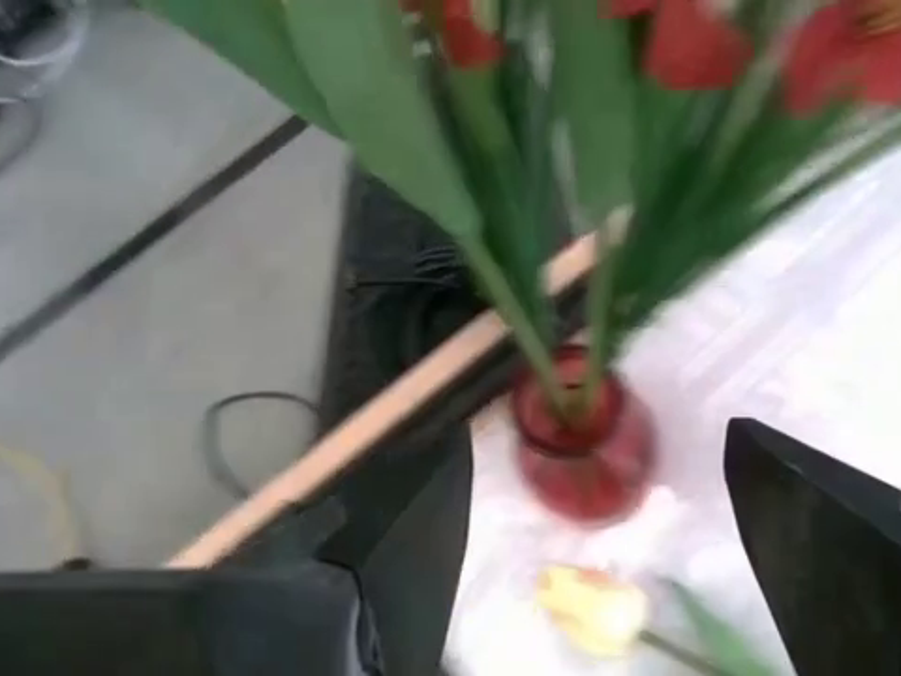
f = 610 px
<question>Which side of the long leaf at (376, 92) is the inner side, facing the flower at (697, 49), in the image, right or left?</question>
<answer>right</answer>
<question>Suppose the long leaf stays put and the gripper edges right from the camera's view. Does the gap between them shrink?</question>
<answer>no</answer>
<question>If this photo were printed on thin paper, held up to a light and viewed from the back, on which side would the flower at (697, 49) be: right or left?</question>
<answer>left</answer>
